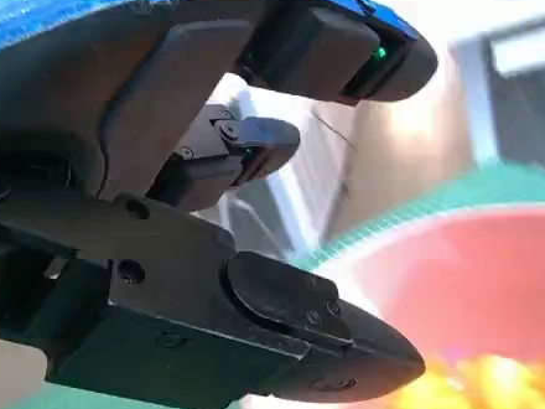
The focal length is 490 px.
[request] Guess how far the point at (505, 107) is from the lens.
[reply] around 42.2 inches
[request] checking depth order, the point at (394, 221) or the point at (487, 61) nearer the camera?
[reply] the point at (394, 221)
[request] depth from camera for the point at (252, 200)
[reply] around 56.6 inches
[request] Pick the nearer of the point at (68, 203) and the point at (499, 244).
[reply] the point at (68, 203)
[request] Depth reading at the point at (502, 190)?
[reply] around 17.9 inches
